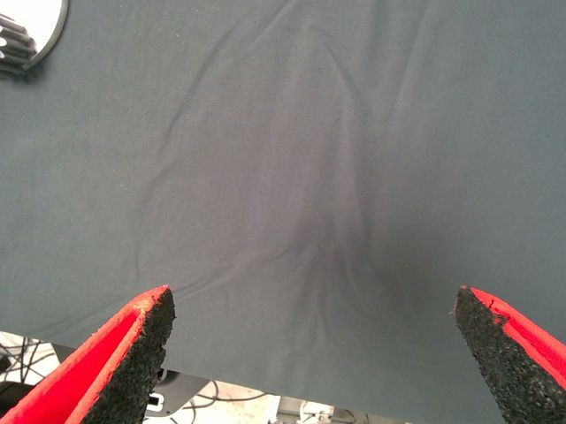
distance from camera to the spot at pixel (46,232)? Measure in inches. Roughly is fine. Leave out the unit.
11
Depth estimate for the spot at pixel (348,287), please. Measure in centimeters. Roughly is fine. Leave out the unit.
29
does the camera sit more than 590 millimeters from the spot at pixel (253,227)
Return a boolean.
False
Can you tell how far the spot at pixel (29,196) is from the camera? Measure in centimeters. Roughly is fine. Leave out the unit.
27
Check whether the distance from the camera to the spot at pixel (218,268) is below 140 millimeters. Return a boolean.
False
